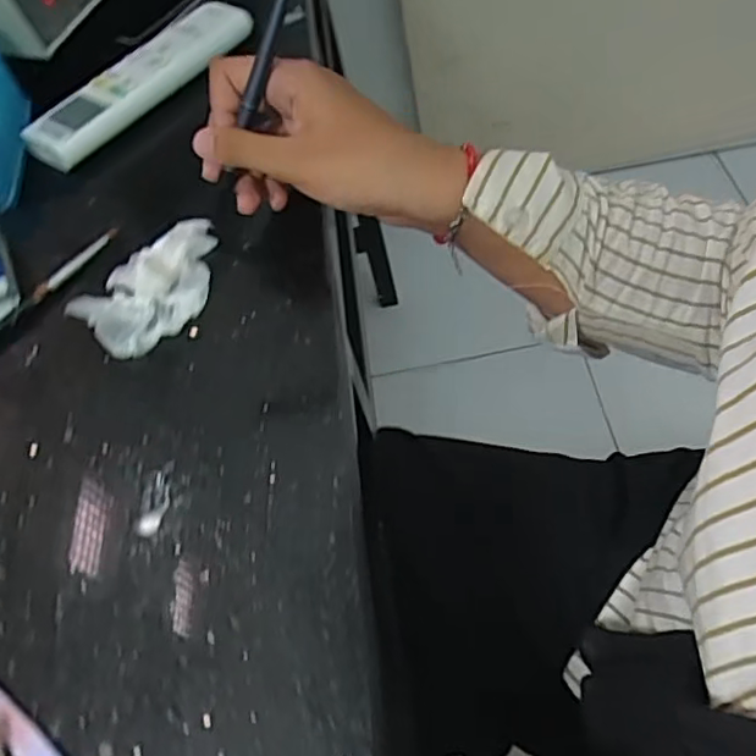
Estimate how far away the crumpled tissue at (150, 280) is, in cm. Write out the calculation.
Edges: (94, 337), (218, 243)
Physical size ≈ 7.7 cm
Apparent size = √((218 − 94)² + (337 − 243)²) = 156 px
Focal length ≈ 730 px
Depth = focal length × physical size ÷ apparent size = 730 × 7.7 ÷ 156 = 36.0 cm
